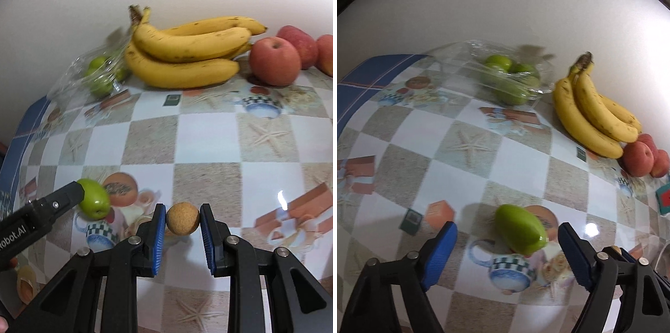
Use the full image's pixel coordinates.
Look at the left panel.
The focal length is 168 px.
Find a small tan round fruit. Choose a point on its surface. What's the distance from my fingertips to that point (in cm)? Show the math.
Where the fingertips would meet: at (182, 211), depth ≈ 12.9 cm
Small tan round fruit: at (182, 218), depth ≈ 11.2 cm
Ahead = object depth − fingertip depth = 11.2 − 12.9 = -1.7 cm
Right of the fingertips ≈ 0.0 cm
Down from the fingertips ≈ 0.0 cm
Total distance = √(ahead² + right² + down²) = √((-1.7)² + 0.0² + 0.0²) = 1.7 cm
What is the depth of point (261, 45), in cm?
15.1
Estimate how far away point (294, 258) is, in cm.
5.7
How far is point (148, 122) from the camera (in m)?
0.20
